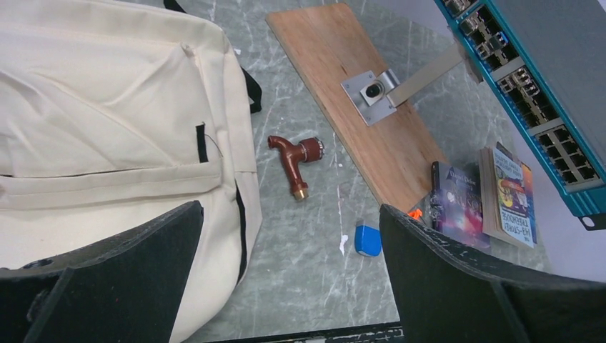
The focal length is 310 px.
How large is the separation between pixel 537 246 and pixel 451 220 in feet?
1.12

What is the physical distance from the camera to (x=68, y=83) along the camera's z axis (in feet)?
0.94

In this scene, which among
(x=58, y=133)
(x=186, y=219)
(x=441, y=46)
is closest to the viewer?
(x=186, y=219)

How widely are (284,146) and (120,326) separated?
400 mm

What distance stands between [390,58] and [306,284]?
536mm

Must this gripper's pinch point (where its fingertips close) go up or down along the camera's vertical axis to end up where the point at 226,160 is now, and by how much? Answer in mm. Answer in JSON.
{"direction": "up", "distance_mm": 34}

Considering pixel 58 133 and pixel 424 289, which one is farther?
pixel 58 133

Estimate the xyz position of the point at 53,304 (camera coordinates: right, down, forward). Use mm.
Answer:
(-50, 26, 61)

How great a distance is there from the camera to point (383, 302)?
48.7cm

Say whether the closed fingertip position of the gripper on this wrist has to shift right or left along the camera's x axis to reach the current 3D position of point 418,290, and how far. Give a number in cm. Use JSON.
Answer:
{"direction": "right", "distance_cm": 4.3}

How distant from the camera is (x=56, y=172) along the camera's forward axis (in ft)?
0.96

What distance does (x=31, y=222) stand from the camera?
30.3 centimetres

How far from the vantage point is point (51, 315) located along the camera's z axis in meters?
0.06

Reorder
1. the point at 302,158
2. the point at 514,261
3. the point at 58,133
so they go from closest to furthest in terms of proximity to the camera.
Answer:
1. the point at 58,133
2. the point at 302,158
3. the point at 514,261

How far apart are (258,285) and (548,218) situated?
76.8 centimetres

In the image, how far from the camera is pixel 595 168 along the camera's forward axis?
27.8cm

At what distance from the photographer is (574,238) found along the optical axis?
28.19 inches

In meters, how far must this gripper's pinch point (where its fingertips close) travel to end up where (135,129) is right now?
0.25

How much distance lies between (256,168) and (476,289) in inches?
15.58

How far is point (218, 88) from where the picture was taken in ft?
1.36

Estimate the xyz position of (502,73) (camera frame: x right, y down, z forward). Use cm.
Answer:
(19.7, -9.9, 30.1)

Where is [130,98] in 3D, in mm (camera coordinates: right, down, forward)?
(-177, -77, 316)

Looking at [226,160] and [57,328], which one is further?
[226,160]

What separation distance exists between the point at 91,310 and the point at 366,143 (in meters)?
0.53

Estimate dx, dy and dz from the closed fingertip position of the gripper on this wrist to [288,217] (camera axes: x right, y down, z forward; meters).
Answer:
(-0.014, 0.048, 0.311)

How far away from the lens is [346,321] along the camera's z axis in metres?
0.45

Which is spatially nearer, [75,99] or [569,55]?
[75,99]
